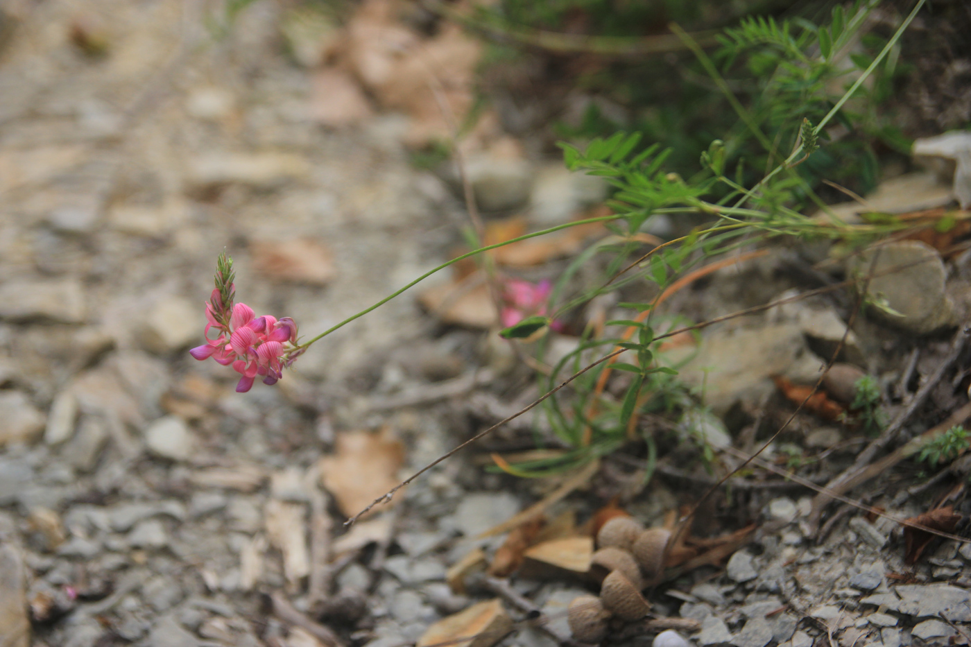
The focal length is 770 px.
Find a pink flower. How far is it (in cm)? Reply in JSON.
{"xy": [524, 301], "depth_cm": 39.1}
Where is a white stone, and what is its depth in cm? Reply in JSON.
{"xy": [171, 324], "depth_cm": 39.7}
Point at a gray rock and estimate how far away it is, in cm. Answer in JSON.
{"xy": [908, 286], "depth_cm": 30.2}
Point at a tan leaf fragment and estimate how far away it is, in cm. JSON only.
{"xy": [361, 468], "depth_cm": 35.3}
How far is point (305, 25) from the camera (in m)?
0.553
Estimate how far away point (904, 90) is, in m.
0.363
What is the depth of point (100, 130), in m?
0.489
